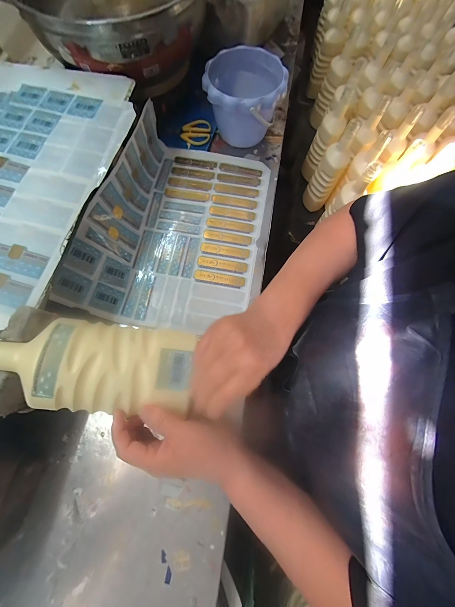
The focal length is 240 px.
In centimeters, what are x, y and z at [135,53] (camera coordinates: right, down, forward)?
(-14.9, -40.5, 39.6)

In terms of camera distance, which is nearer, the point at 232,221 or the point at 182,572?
the point at 182,572

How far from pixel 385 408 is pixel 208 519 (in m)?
0.311

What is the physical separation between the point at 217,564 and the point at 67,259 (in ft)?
1.587

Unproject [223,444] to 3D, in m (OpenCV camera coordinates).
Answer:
(-0.004, 0.156, 0.264)

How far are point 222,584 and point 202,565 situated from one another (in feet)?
0.455

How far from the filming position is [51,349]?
0.252 meters

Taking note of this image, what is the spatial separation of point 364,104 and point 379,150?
247 mm

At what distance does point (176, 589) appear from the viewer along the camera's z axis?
320 mm

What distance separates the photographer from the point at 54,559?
0.332m

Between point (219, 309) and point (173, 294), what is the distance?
0.086 meters

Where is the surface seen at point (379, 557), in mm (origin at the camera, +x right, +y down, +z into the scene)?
(131, 220, 204)

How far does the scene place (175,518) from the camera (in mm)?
342

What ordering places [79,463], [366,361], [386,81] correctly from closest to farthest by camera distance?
[366,361] → [79,463] → [386,81]

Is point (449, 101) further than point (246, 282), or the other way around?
point (449, 101)

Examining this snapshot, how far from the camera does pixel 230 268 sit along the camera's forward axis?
0.455 meters

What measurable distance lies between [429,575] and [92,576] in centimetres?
40.6

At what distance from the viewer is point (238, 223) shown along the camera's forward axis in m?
0.483

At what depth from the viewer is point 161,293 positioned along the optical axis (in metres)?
0.437

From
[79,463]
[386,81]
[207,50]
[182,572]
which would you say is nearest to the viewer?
[182,572]

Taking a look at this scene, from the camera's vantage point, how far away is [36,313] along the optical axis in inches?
11.12

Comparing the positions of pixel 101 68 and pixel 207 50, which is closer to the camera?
pixel 101 68

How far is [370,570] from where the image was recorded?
8.29 inches
